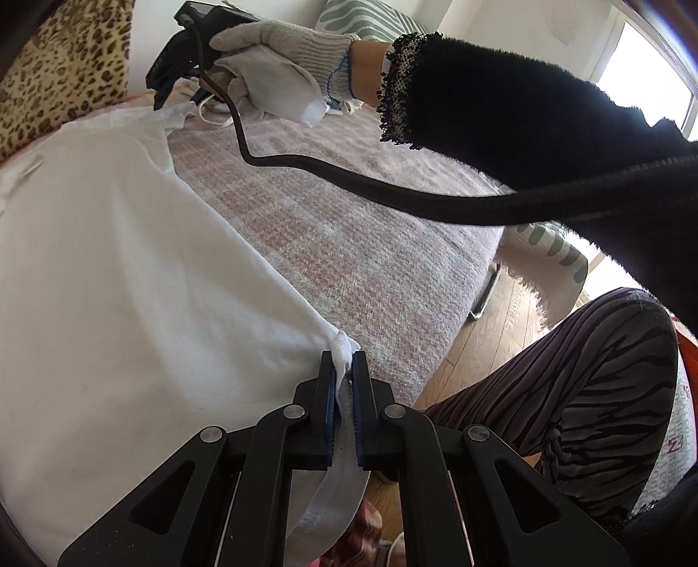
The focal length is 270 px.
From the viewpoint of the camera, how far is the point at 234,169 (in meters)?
0.20

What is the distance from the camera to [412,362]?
0.479ft

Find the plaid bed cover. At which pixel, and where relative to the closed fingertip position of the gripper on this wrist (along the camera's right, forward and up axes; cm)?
(349, 244), offset (0.4, 5.7, 6.6)

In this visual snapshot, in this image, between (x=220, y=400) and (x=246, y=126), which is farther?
(x=246, y=126)

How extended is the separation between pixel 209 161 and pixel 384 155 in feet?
0.73

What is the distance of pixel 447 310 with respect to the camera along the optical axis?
183mm

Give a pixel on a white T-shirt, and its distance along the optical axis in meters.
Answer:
(131, 284), 0.100 meters

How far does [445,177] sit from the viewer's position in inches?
14.28

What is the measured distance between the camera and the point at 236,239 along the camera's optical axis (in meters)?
0.14

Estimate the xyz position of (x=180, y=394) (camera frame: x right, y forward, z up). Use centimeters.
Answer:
(-6.8, 9.0, -4.4)

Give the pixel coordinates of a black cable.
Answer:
(393, 192)

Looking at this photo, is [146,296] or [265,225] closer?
[146,296]

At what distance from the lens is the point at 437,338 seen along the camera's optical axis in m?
0.16

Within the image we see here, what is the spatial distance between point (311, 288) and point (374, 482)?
44.3 centimetres

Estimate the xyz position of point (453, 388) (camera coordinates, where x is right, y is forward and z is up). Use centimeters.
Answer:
(27.0, 59.3, -24.5)

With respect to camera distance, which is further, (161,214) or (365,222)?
(365,222)

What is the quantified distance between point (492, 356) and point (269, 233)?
29.85 inches

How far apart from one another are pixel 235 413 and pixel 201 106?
325 millimetres

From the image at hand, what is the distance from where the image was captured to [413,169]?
12.99 inches

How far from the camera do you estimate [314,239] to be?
0.18 metres
